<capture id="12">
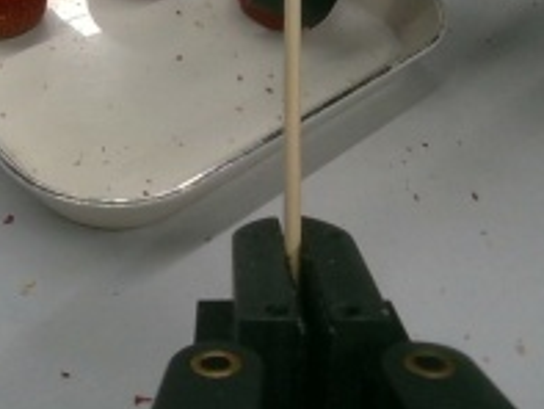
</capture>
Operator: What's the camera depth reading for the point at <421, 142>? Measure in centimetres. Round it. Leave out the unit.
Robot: 19
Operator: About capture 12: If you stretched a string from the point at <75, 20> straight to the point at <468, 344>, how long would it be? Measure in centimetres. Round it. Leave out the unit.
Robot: 15
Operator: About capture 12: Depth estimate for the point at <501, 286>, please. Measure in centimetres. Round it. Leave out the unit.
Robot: 16
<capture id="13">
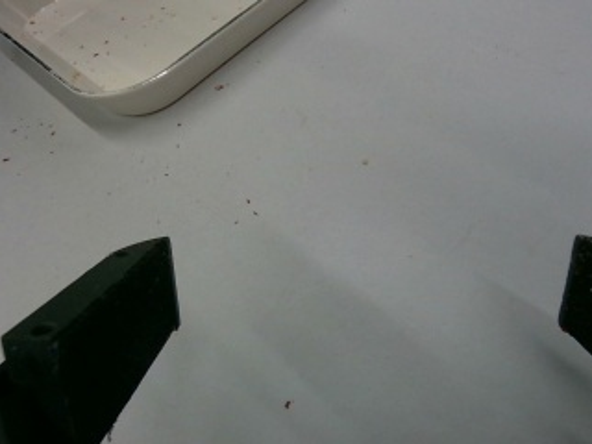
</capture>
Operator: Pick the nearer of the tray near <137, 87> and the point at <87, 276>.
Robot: point at <87, 276>
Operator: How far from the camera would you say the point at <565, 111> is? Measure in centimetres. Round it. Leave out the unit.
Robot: 14
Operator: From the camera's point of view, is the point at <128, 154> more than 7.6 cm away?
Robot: Yep
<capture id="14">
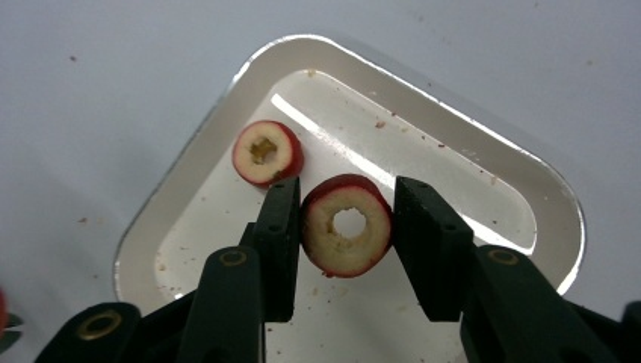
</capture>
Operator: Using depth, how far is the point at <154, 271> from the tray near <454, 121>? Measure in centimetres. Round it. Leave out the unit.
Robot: 15
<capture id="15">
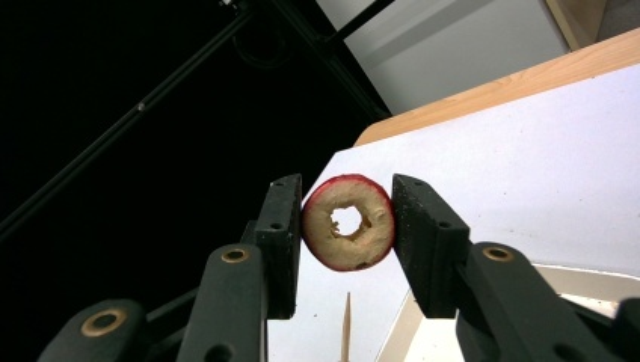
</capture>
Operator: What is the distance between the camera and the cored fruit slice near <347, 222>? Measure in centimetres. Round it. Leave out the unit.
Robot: 42
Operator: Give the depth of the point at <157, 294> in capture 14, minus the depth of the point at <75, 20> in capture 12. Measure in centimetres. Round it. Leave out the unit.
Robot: -3
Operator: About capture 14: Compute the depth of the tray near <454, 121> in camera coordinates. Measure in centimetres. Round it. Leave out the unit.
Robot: 13
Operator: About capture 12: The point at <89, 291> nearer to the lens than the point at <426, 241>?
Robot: Yep
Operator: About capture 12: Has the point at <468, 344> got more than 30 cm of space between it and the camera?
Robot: Nope
